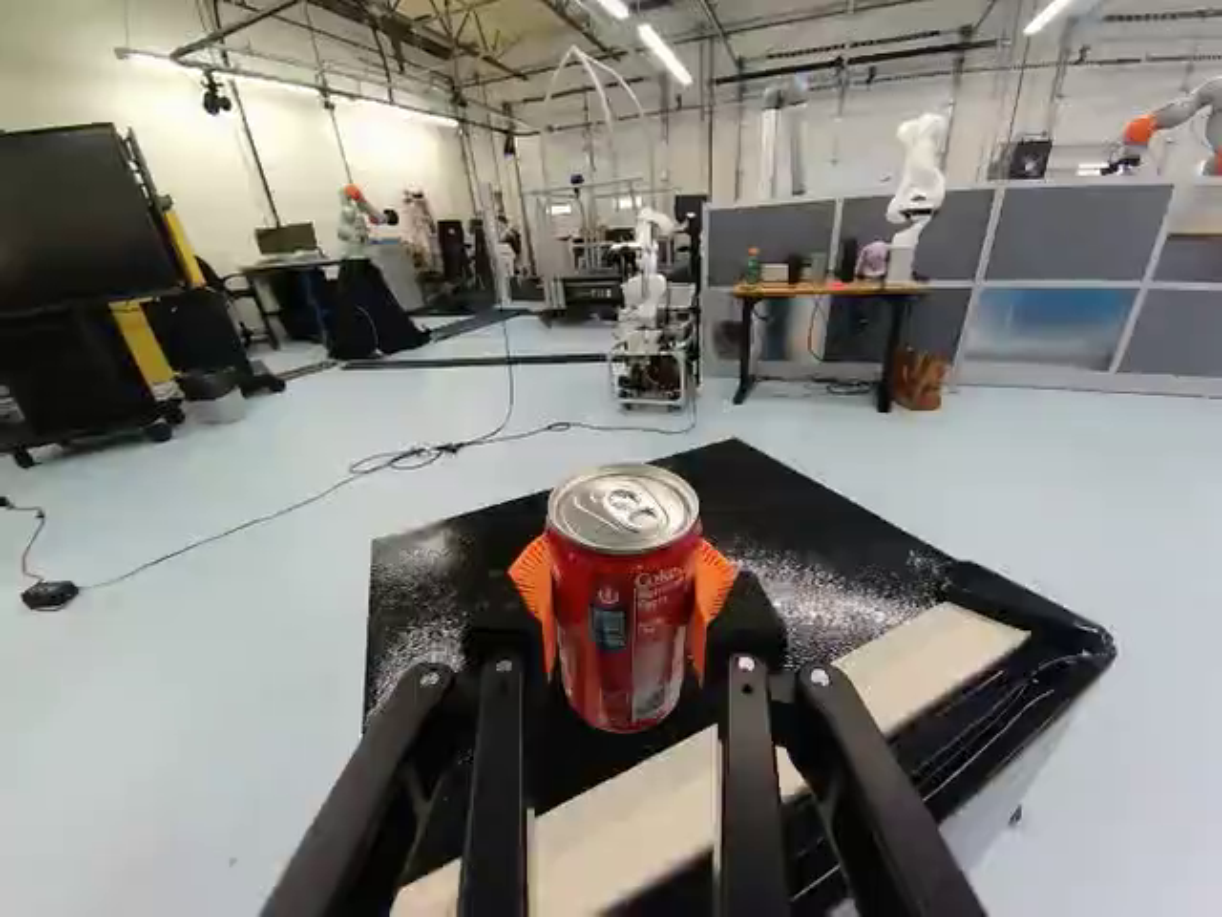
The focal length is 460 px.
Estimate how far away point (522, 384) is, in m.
3.716
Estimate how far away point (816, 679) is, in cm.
12.4
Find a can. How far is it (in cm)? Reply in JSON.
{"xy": [621, 535], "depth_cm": 15.3}
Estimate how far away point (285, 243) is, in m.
5.353
